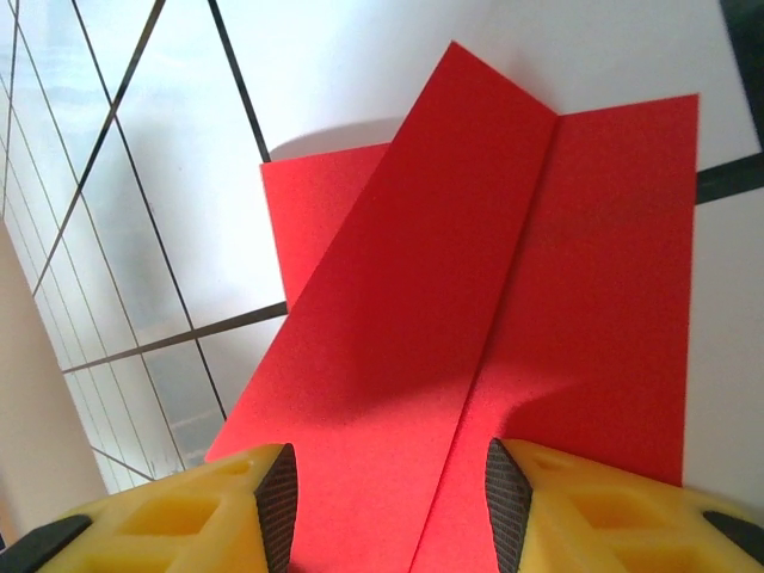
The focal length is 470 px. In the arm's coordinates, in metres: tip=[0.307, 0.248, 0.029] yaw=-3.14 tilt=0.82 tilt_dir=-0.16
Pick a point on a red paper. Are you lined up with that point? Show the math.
Red paper: pixel (362, 381)
Where the gripper would land, going straight down: (425, 442)
Gap right in the image ≈ -0.013 m
Gap up in the image ≈ 0.012 m
Image right, in the arm's axes = (cos(yaw), sin(yaw)) = (cos(-3.14), sin(-3.14)) = (-1.000, -0.002)
Image up, in the arm's axes = (-sin(yaw), cos(yaw)) = (0.002, -1.000)
Move = gap right × image right + gap up × image up = -0.013 × (-1.000, -0.002) + 0.012 × (0.002, -1.000) = (0.013, -0.012) m
New position = tip + move = (0.307, 0.248) + (0.013, -0.012) = (0.320, 0.236) m
Distance to move = √(0.013² + (-0.012)²) = 0.018 m
Lined up (within 0.02 m)? 0.018 < 0.02, so yes
